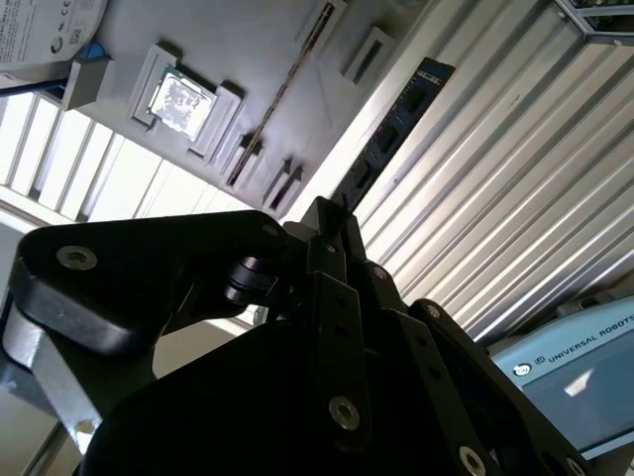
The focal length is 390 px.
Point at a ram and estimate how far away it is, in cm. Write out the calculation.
Pixel: (396, 124)
Edges: (343, 206), (440, 62)
Apparent size = √((440 − 343)² + (206 − 62)²) = 174 px
Actual size ≈ 5.8 cm
Depth = focal length × actual size / apparent size = 390 × 5.8 / 174 = 13.0 cm
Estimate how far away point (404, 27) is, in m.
0.258
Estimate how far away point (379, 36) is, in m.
0.256
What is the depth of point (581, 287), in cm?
36.6
